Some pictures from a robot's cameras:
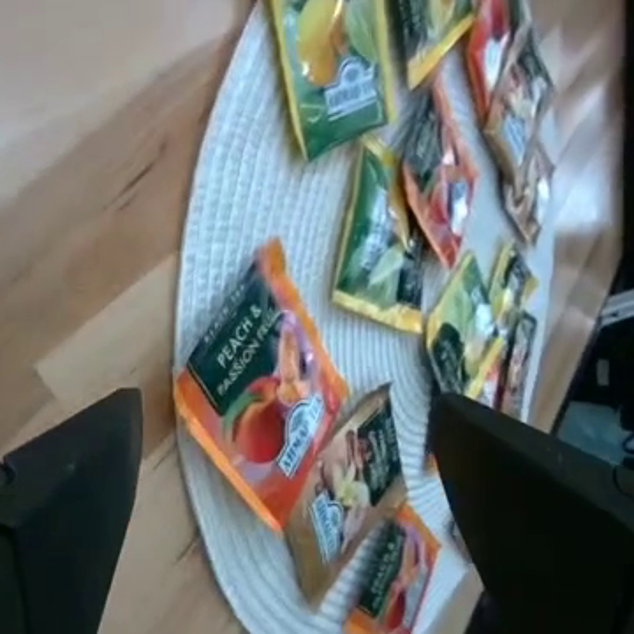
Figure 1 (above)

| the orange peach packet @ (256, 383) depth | 17.7 centimetres |
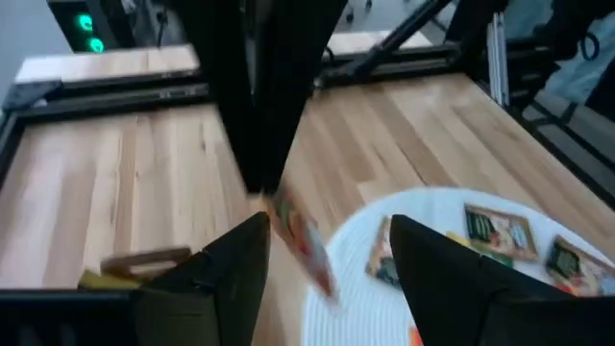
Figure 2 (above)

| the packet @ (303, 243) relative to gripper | 1.3 centimetres to the left, 1.1 centimetres down, 0.8 centimetres forward |
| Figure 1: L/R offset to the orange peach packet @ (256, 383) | 0.8 centimetres to the left |
